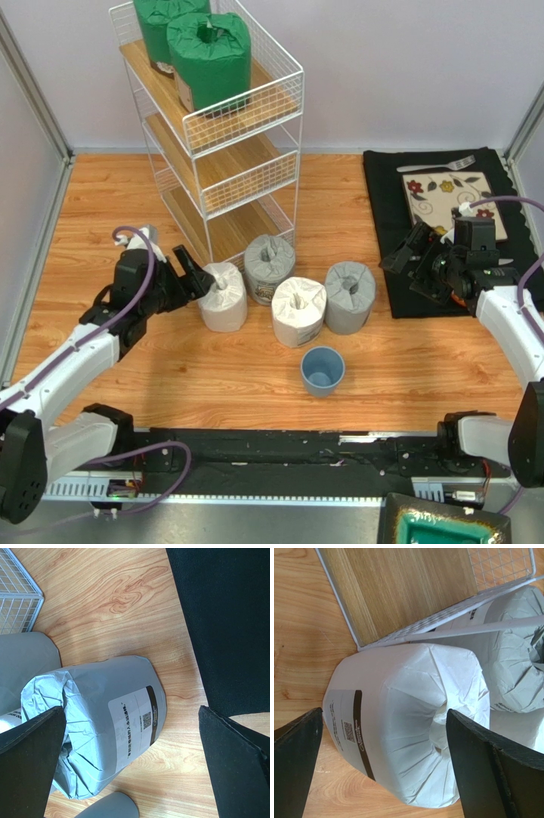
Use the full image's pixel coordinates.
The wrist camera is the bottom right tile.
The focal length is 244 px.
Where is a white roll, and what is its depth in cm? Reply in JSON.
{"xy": [407, 734], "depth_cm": 14.0}
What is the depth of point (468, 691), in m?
0.160
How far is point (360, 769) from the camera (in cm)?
18.0
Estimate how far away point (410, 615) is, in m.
0.261
